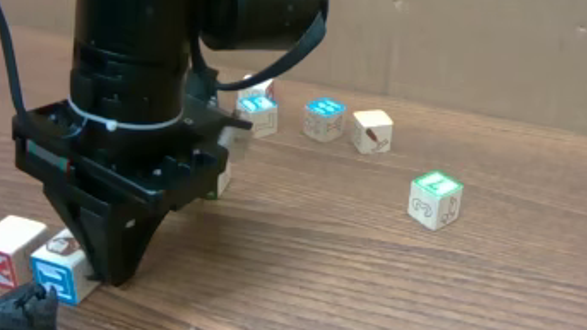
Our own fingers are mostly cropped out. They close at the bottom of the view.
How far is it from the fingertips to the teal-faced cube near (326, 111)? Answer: That's about 44.1 cm.
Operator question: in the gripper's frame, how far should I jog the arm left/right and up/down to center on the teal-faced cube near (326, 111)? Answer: To center the teal-faced cube near (326, 111) on the tool axis, the gripper moves 2.5 cm left and 15.0 cm down.
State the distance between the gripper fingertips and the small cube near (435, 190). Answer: The fingertips are 33.1 cm from the small cube near (435, 190).
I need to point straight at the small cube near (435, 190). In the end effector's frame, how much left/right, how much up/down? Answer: The sideways and vertical offset from the gripper's axis to the small cube near (435, 190) is 6.3 cm right and 15.6 cm down.
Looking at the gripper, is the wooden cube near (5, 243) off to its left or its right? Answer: Going by the photo, left.
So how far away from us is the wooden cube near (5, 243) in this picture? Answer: Close to 33.5 cm.
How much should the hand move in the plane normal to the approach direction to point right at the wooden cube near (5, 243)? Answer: To center the wooden cube near (5, 243) on the tool axis, the gripper moves 21.0 cm left and 14.1 cm down.
